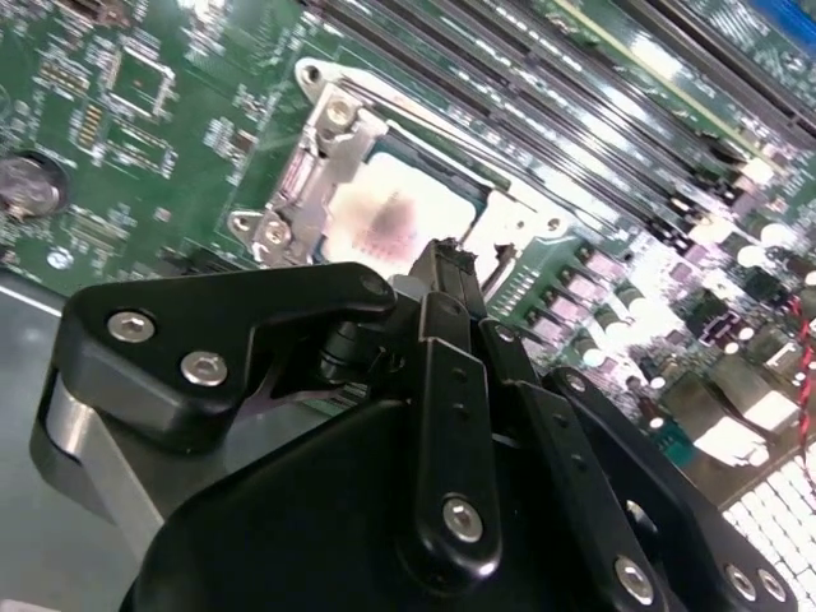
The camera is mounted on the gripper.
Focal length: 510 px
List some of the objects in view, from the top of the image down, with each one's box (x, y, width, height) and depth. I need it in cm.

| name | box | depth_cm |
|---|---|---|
| black memory slot | [615, 0, 201, 150] | 15.0 |
| black memory slot | [298, 0, 354, 223] | 14.7 |
| black memory slot | [371, 0, 302, 201] | 15.5 |
| black memory slot | [433, 0, 264, 176] | 16.0 |
| black memory slot | [464, 0, 244, 152] | 15.1 |
| green motherboard | [0, 0, 816, 411] | 16.1 |
| red wire | [790, 297, 26, 202] | 16.4 |

